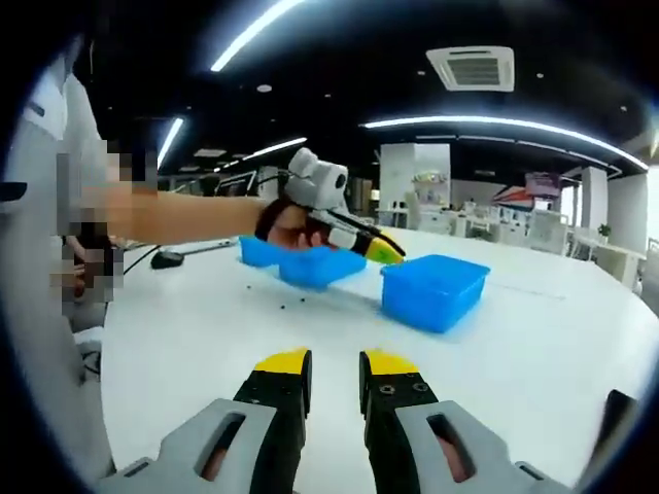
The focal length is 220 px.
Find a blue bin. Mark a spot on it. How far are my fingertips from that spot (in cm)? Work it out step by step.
Where the fingertips would meet: at (354, 336), depth ≈ 12.8 cm
Blue bin: at (312, 268), depth ≈ 35.7 cm
Ahead = object depth - fingertip depth = 35.7 - 12.8 = 22.9 cm
Right of the fingertips ≈ -5.0 cm
Down from the fingertips ≈ -2.2 cm
Total distance = √(ahead² + right² + down²) = √(22.9² + (-5.0)² + (-2.2)²) = 23.5 cm
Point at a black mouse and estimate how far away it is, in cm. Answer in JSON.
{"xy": [166, 259], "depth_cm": 41.9}
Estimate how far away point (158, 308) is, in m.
0.24
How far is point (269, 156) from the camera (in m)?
4.57
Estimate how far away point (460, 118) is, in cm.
275.1
